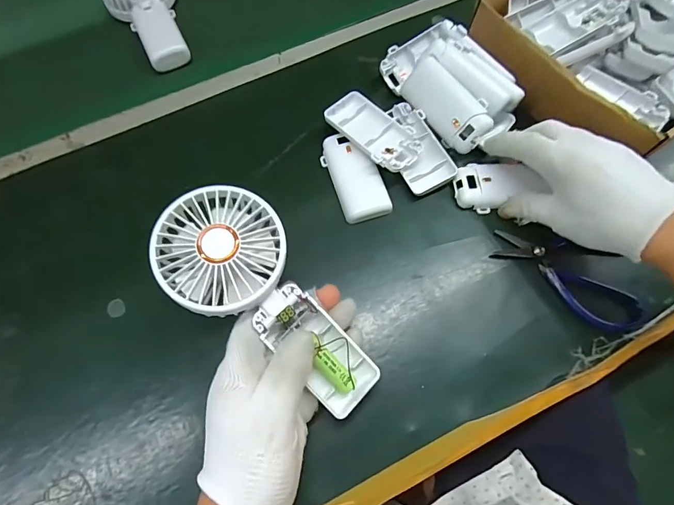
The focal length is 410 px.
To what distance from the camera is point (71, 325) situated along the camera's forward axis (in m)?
0.340

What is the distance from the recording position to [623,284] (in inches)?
13.94

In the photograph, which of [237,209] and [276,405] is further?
[237,209]

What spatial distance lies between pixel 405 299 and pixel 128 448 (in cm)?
24.8

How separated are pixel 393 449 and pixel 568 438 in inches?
7.31

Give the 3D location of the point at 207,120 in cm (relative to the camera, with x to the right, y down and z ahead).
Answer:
(-13.3, -13.7, 41.2)

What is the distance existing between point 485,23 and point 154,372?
441 millimetres

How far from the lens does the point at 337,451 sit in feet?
1.018

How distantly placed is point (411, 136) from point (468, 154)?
0.060 meters

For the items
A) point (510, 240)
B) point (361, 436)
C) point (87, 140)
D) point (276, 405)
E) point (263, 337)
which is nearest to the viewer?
point (276, 405)

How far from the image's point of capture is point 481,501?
398 mm

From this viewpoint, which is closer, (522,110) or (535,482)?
(535,482)

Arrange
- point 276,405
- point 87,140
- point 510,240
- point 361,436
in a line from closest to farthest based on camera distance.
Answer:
point 276,405 → point 361,436 → point 510,240 → point 87,140

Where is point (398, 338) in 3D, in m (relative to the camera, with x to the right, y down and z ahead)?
(0.051, 0.071, 0.339)

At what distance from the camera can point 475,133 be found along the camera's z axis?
379 millimetres

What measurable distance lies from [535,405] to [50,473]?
1.216 ft

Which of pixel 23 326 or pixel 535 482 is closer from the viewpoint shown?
pixel 23 326

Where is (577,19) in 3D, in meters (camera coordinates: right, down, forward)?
(0.231, -0.225, 0.404)

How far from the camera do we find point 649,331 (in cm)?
34.7

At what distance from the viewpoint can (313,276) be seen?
352 millimetres

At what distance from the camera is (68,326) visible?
1.114 feet

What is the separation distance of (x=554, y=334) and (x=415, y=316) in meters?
0.111

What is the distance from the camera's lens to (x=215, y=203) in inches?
10.91
